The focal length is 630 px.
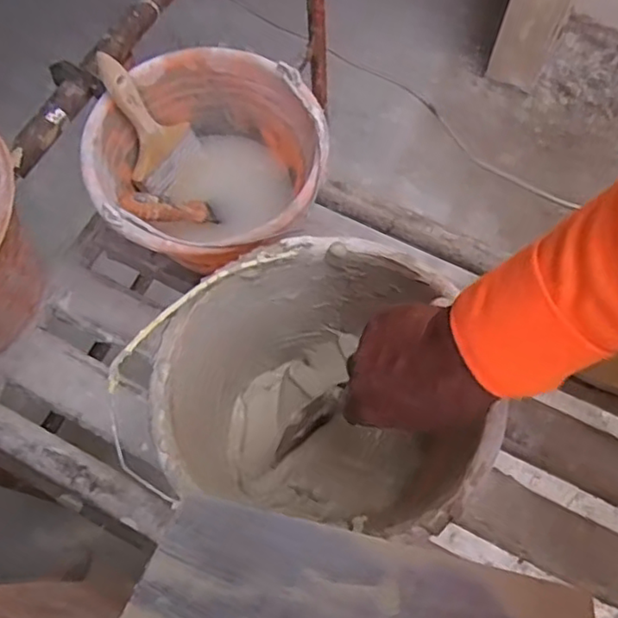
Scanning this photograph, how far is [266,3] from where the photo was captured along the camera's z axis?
2.047 meters

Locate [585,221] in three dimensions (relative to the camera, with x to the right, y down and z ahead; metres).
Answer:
(0.144, -0.046, 0.330)

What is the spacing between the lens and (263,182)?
0.755 m

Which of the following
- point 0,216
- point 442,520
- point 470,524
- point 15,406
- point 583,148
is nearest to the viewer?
point 442,520

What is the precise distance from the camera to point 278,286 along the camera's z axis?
590 mm

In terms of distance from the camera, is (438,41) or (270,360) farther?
(438,41)

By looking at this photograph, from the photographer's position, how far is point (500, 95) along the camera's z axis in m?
1.930

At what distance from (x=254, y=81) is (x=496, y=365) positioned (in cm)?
47.8

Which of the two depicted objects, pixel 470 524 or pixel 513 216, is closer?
pixel 470 524

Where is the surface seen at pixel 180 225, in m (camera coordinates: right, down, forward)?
(-0.143, -0.093, 0.709)

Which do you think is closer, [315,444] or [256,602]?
[256,602]

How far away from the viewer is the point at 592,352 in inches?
13.68

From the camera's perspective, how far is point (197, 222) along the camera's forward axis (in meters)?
0.713

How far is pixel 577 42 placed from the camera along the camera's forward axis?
1.962 metres

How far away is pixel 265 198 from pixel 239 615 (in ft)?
1.628

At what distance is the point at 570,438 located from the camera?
0.679m

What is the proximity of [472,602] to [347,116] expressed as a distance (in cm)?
173.6

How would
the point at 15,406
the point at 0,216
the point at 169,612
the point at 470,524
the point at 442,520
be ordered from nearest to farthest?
the point at 169,612 < the point at 442,520 < the point at 0,216 < the point at 470,524 < the point at 15,406

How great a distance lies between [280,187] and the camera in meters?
0.752

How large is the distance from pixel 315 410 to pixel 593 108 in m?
1.748

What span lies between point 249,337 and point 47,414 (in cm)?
26.7

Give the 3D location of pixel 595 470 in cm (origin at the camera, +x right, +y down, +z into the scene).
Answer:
(30.2, 17.1, 66.9)

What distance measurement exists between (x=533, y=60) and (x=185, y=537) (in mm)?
1879
